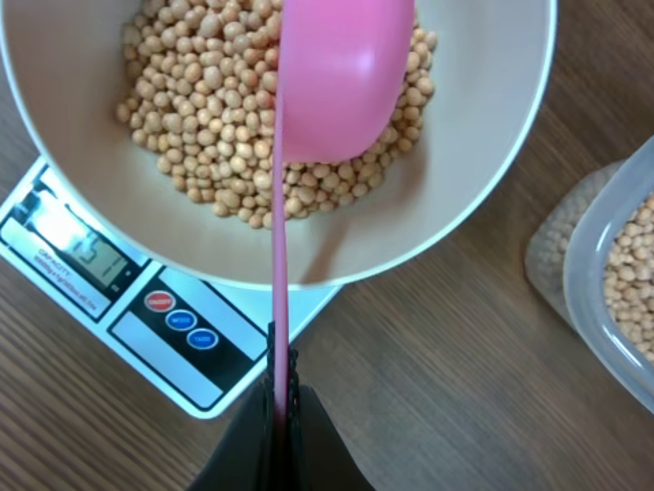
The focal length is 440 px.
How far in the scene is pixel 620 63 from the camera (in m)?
0.258

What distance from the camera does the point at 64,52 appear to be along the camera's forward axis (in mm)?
141

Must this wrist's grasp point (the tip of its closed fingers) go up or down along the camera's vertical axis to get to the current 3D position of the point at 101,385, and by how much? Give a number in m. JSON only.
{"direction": "down", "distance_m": 0.042}

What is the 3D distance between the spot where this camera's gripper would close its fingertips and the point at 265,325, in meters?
0.126

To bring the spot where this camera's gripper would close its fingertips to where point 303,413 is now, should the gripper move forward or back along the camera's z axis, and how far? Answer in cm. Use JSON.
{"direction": "back", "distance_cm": 1.9}

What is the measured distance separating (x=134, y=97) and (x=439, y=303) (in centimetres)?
18.7

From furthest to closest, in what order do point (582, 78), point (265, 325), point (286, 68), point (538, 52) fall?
1. point (582, 78)
2. point (265, 325)
3. point (538, 52)
4. point (286, 68)

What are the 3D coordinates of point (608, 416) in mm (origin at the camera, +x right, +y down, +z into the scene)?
(164, 101, 276)

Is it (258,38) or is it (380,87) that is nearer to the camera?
(380,87)

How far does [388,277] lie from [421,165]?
82mm

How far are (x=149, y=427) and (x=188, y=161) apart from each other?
15.3cm

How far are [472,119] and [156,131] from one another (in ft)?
0.408

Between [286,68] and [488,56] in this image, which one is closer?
[286,68]

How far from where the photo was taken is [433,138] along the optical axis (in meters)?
0.184

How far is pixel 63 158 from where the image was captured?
5.04 inches

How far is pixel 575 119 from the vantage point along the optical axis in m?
0.257

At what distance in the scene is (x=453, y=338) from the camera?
0.257 meters

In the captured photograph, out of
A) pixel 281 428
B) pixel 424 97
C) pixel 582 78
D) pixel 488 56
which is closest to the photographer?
pixel 281 428

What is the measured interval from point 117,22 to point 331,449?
0.177 meters

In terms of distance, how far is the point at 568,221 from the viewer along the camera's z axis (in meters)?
0.220

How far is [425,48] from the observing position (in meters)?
0.183

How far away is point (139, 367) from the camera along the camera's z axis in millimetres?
218

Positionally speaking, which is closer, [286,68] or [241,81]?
[286,68]

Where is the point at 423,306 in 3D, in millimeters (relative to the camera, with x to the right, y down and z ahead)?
(53, 34, 253)

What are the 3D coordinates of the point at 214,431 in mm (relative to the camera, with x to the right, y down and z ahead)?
(-63, 104, 241)

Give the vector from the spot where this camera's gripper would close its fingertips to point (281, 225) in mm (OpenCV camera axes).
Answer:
(-1, -39, 9)
